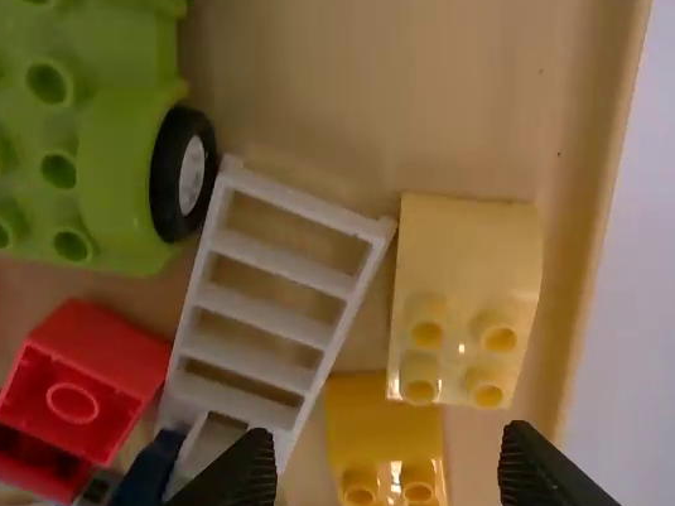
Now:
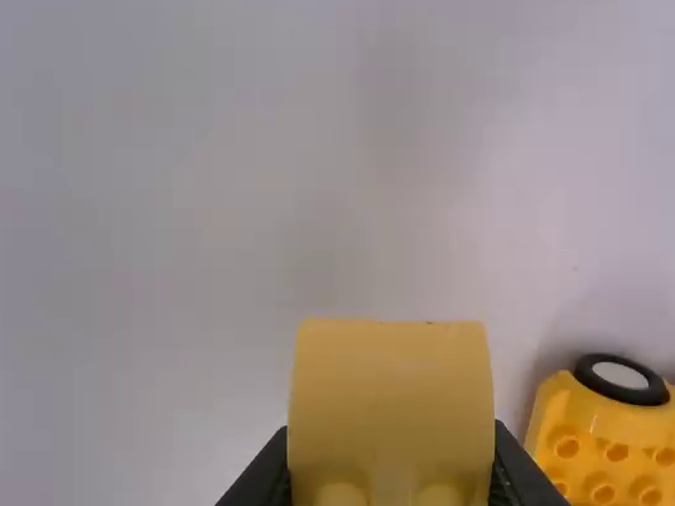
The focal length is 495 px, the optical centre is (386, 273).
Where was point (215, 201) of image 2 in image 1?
out of view
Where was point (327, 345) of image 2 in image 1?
moved
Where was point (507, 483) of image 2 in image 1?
on the gripper
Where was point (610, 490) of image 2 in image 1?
out of view
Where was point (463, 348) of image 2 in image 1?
moved
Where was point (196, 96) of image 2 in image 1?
out of view
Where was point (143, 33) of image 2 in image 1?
out of view
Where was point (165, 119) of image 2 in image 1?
out of view
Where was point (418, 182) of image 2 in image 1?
out of view
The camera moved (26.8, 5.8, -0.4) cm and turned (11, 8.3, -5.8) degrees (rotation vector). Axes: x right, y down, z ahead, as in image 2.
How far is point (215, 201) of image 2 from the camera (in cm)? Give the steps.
Same point in image 1: out of view, so can't triangulate
Depth by eye ≈ 14.8 cm
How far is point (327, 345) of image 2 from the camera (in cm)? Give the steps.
Same point in image 1: it moved, so can't triangulate
Depth by eye ≈ 8.4 cm
